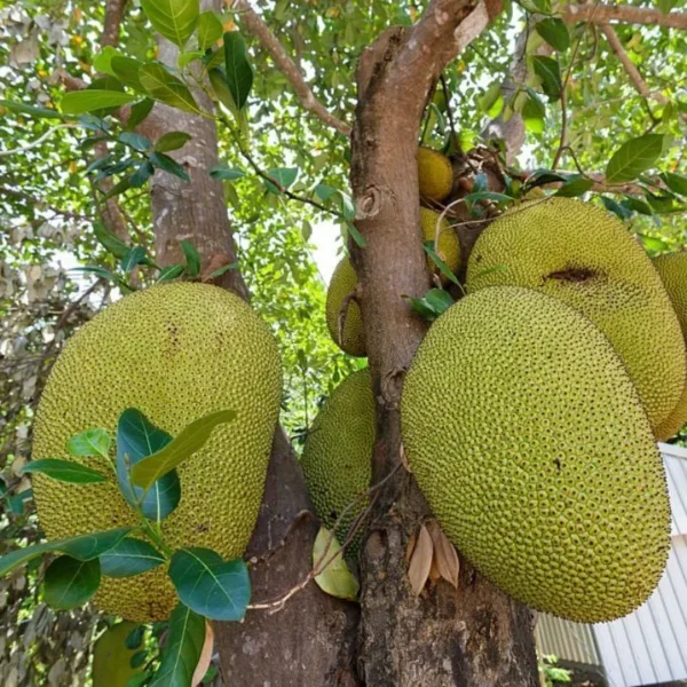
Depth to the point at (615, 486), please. 1082 mm
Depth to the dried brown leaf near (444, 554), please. 1167 mm
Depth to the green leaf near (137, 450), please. 1012 mm
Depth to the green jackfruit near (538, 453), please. 1100 mm
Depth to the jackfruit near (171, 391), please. 1251 mm
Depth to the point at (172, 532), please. 1145 mm
